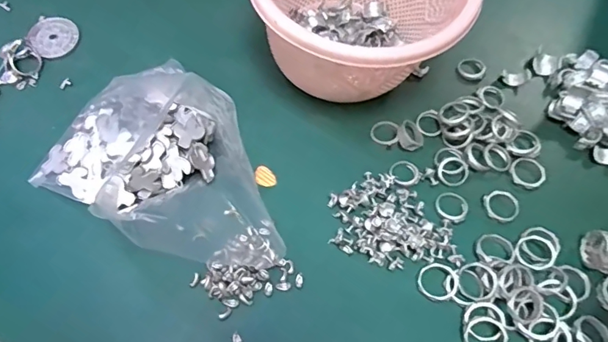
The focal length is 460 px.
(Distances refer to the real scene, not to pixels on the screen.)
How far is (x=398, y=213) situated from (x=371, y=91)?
0.292 feet

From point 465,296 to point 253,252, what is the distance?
0.139m

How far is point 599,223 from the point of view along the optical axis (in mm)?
349

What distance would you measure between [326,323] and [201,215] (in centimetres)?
11.0

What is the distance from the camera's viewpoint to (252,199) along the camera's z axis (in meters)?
0.329

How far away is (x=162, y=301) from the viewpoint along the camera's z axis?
0.947ft

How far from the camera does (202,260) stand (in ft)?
0.982

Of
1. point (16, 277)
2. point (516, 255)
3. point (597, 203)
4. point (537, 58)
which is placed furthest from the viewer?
point (537, 58)

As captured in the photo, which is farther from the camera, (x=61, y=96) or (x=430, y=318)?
(x=61, y=96)

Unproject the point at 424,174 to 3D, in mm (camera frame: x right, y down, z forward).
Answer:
(84, 3, 349)

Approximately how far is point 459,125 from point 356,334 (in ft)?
0.565

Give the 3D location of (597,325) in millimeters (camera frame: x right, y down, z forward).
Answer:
(179, 98, 313)

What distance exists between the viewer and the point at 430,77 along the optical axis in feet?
1.297

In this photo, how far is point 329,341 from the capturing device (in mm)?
290

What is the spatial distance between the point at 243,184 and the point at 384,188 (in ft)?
0.329

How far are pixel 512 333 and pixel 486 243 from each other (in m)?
0.059

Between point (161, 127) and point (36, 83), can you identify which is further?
point (36, 83)

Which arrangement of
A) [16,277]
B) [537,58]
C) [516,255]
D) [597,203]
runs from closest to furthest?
[16,277] → [516,255] → [597,203] → [537,58]

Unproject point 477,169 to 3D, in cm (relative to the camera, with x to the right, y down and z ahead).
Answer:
(12.2, 0.0, 35.8)

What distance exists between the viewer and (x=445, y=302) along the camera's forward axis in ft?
1.014

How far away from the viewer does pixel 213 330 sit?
0.282 m

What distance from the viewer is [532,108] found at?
0.394m

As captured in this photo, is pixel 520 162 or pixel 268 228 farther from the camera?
pixel 520 162
